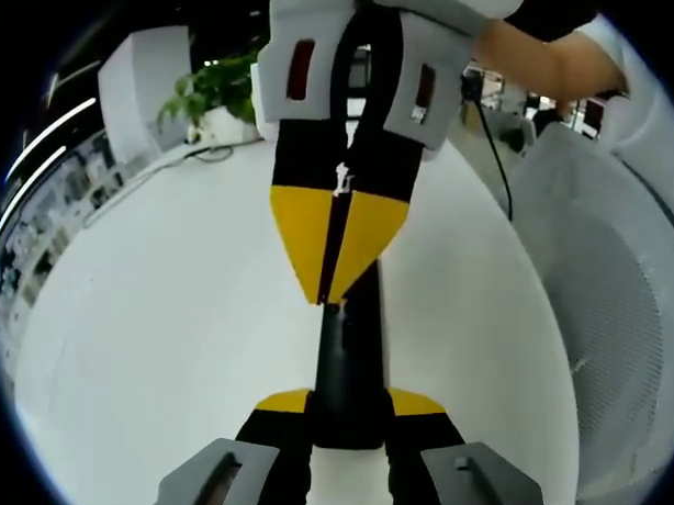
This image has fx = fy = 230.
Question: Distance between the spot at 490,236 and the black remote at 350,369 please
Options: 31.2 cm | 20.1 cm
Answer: 20.1 cm

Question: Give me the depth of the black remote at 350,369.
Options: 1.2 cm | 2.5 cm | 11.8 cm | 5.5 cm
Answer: 11.8 cm

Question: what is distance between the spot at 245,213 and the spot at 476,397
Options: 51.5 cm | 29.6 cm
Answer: 29.6 cm

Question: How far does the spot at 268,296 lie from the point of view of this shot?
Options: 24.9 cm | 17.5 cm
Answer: 17.5 cm

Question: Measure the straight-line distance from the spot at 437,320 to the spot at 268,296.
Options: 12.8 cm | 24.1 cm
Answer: 12.8 cm

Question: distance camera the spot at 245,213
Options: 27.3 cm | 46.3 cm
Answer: 27.3 cm

